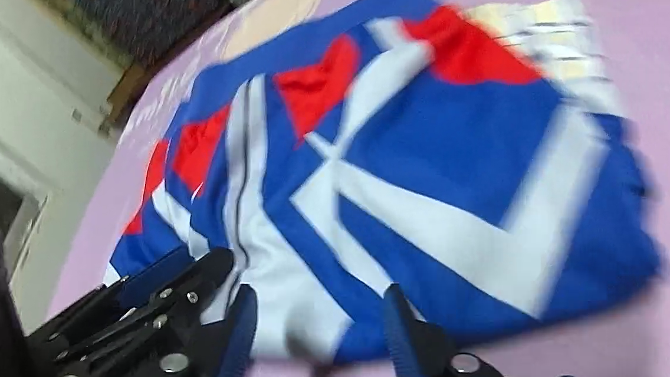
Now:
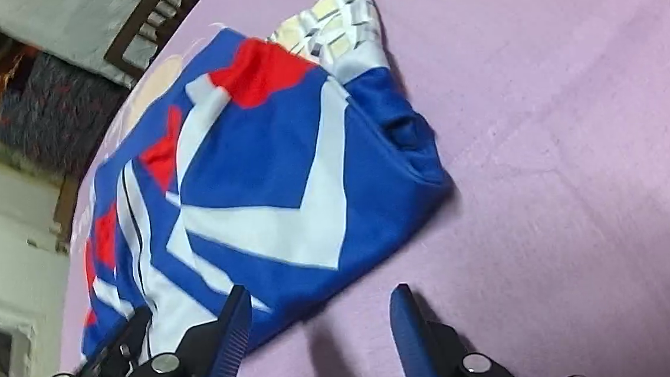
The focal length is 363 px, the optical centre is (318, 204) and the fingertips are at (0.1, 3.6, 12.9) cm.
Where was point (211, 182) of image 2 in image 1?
[391, 148]
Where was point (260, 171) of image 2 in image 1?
[458, 165]
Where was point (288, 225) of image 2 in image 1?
[486, 243]
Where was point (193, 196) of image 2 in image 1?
[364, 155]
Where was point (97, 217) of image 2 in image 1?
[184, 121]
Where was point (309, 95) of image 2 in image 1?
[536, 106]
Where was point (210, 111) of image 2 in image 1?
[407, 65]
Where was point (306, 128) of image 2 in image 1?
[525, 142]
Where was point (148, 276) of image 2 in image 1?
[253, 222]
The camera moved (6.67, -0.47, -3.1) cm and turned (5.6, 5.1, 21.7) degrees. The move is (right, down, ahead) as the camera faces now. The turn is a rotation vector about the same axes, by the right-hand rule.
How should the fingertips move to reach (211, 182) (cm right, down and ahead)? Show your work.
In image 1: (391, 148)
Lens distortion: small
With the camera's turn undone = (391, 148) rotated by (-5.6, -5.1, -21.7) degrees = (339, 167)
Shift in x = 339 - 211 = 128 px
Pixels from centre = 339 - 318 = 21 px
Depth = (focal length * move right - pixels from centre * move ahead) / shift = (363 * 6.67 - 21 * (-3.1)) / 128 = (2421.21 - (-65.1)) / 128 = 2486.31 / 128 = 19.4 cm
Right of the camera ~ -5.9 cm
Down from the camera ~ -1.3 cm
From the fingertips = (right, down, depth) - fingertips = (-5.9, -1.3, 19.4) - (0.1, 3.6, 12.9) = (-6.0, -4.9, 6.5) cm
Would the fingertips close on that exact spot? no
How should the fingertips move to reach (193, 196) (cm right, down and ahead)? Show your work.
In image 1: (364, 155)
Lens distortion: small
With the camera's turn undone = (364, 155) rotated by (-5.6, -5.1, -21.7) degrees = (317, 183)
Shift in x = 317 - 193 = 124 px
Pixels from centre = 317 - 318 = -1 px
Depth = (focal length * move right - pixels from centre * move ahead) / shift = (363 * 6.67 - (-1) * (-3.1)) / 124 = (2421.21 - 3.1) / 124 = 2418.11 / 124 = 19.5 cm
Right of the camera ~ -7.0 cm
Down from the camera ~ -0.5 cm
From the fingertips = (right, down, depth) - fingertips = (-7.0, -0.5, 19.5) - (0.1, 3.6, 12.9) = (-7.1, -4.1, 6.6) cm
Would the fingertips close on that exact spot? no
